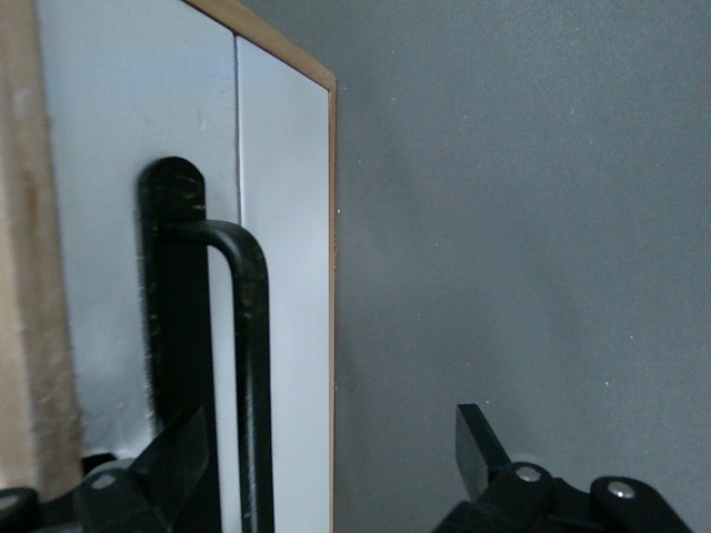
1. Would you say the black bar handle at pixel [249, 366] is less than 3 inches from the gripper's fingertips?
Yes.
